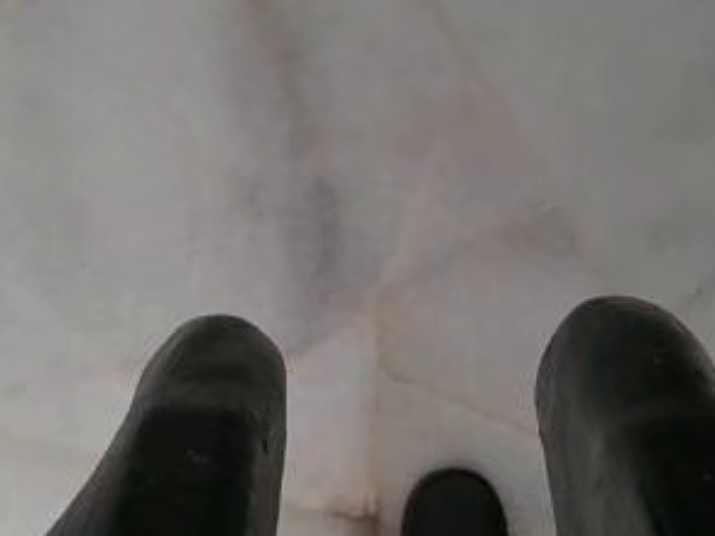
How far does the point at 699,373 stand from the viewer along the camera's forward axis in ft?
0.28

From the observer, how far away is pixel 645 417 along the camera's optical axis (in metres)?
0.07

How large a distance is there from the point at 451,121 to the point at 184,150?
7.08 inches

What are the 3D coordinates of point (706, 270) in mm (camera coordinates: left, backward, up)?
(-233, -653, -2)

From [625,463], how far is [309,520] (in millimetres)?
583

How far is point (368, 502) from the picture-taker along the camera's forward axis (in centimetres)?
63.5

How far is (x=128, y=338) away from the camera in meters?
0.65

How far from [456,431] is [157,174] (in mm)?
262

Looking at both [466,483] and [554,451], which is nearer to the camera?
[554,451]

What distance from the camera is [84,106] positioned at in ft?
2.17

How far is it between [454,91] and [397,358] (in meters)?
0.18

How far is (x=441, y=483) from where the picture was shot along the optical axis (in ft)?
2.06

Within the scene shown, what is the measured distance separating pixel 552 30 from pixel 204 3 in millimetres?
236

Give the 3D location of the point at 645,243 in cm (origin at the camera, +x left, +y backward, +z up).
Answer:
(-19.3, -65.4, 1.6)

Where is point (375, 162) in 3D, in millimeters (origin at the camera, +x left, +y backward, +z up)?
(-13, -658, 70)

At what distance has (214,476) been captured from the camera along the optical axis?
2.85 inches

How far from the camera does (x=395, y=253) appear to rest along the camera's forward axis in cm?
65.2

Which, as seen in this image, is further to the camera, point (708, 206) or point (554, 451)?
point (708, 206)

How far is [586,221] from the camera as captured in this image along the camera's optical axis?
655 millimetres

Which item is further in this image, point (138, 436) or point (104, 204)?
point (104, 204)

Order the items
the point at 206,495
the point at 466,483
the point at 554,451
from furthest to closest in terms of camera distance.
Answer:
the point at 466,483, the point at 554,451, the point at 206,495

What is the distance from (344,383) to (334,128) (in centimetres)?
17.0

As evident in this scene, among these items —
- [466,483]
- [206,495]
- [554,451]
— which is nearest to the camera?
[206,495]
